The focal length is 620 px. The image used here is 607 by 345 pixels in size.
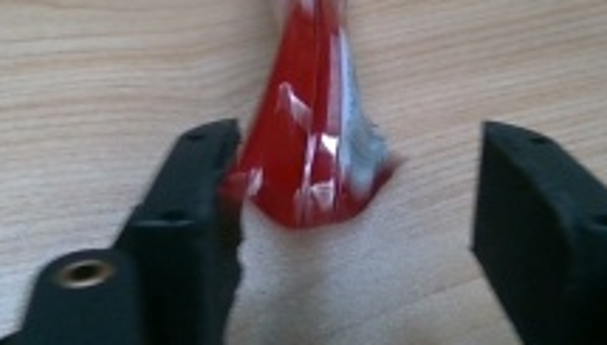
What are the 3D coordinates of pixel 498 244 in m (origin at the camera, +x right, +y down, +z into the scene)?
(0.029, 0.011, 0.092)

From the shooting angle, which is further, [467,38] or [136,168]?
[467,38]

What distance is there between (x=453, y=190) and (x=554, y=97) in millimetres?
43

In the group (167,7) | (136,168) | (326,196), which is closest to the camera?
(326,196)

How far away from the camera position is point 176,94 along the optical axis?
0.149 m

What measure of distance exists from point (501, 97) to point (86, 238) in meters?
0.106

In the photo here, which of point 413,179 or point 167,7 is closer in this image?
point 413,179

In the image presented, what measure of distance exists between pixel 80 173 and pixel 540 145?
0.315 ft

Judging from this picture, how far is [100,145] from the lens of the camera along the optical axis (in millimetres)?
140

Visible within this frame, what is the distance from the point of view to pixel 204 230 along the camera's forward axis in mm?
73

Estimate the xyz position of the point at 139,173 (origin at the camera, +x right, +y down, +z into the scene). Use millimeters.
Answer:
(-37, 0, 137)

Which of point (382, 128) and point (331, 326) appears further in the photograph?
point (382, 128)

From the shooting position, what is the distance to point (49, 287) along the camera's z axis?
2.60 inches

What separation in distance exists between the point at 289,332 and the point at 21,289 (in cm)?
5.3

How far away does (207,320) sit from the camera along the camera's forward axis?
76 millimetres

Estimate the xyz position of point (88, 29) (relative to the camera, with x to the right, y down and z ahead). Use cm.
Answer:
(-5.6, -3.7, 15.8)

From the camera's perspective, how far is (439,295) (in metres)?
0.128

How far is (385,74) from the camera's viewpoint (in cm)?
15.8

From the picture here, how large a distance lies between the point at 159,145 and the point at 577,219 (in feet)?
0.313

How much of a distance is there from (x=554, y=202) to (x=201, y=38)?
10.8 centimetres

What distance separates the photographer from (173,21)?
16.2 centimetres

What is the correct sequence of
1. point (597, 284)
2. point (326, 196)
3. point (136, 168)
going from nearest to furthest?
point (597, 284) < point (326, 196) < point (136, 168)

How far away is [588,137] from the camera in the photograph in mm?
153
